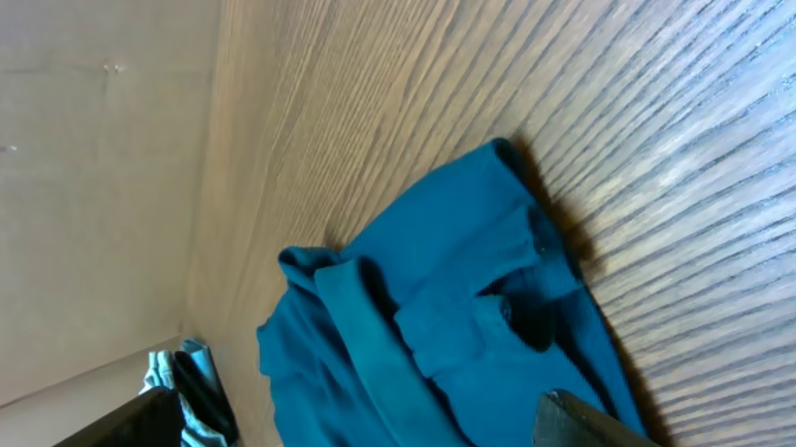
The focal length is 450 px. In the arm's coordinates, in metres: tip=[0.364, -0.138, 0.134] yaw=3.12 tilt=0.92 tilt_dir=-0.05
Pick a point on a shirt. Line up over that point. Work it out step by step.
Shirt: pixel (445, 332)
Spot straight below the gripper: (654, 247)
Offset right in the picture ≈ -0.079 m
Offset up in the picture ≈ -0.073 m
Picture right, in the arm's axes = (cos(yaw), sin(yaw)) = (cos(3.12), sin(3.12)) = (-1.000, 0.022)
Picture up, in the arm's axes = (-sin(yaw), cos(yaw)) = (-0.022, -1.000)
Move = offset right × picture right + offset up × picture up = -0.079 × (-1.000, 0.022) + (-0.073) × (-0.022, -1.000) = (0.081, 0.071) m
New position = tip + move = (0.364, -0.138) + (0.081, 0.071) = (0.445, -0.067) m
Length of the move = √(0.081² + 0.071²) = 0.108 m
Lined up before moving (within 0.02 m)? 0.108 ≥ 0.02, so no
